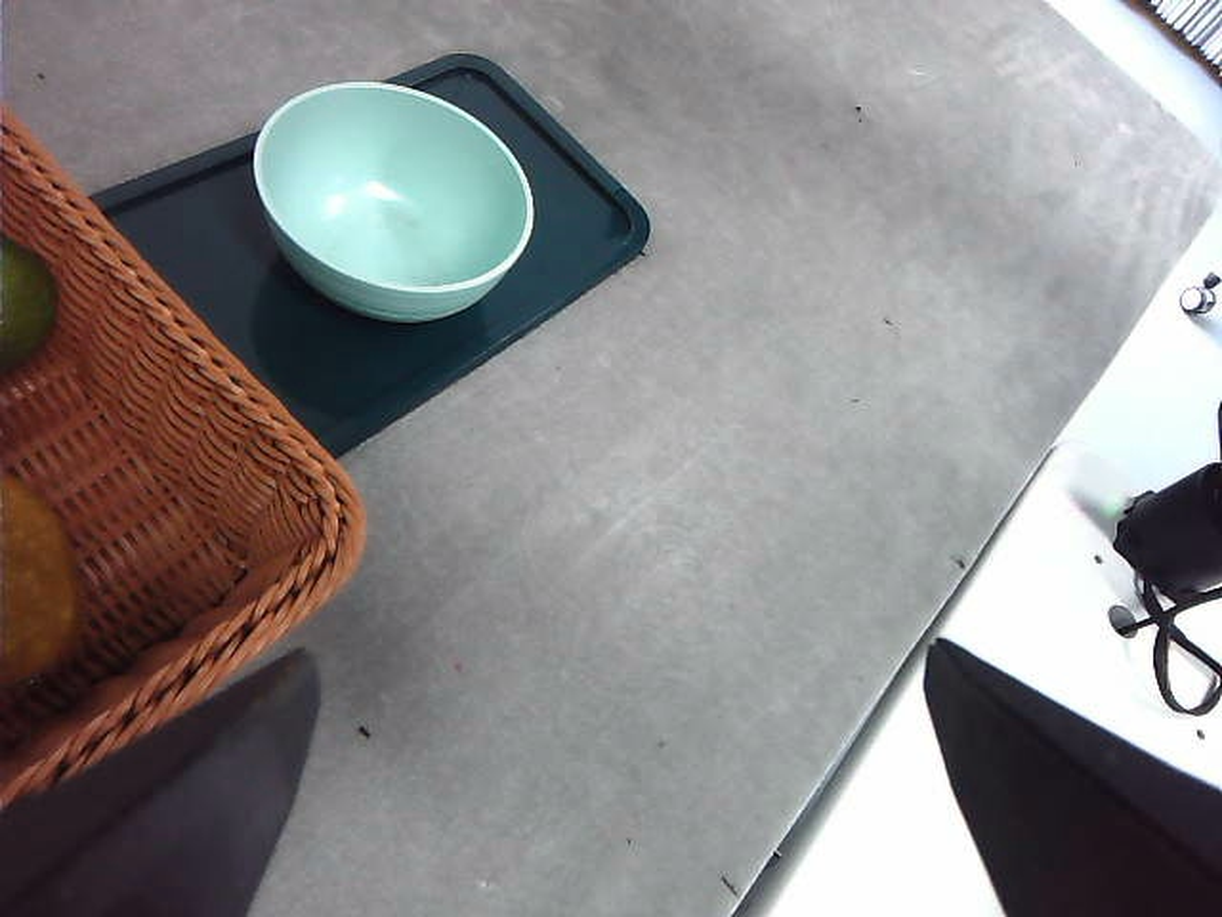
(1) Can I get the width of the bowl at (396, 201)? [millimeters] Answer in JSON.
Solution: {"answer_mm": 120}
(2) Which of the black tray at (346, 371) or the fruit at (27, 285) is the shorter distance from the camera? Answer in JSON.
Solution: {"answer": "fruit"}
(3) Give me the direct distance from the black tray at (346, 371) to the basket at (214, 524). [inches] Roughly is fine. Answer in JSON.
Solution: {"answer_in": 4}
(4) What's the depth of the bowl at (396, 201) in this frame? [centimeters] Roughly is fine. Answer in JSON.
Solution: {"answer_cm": 44}
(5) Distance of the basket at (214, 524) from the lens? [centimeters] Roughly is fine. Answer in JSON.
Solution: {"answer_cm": 34}
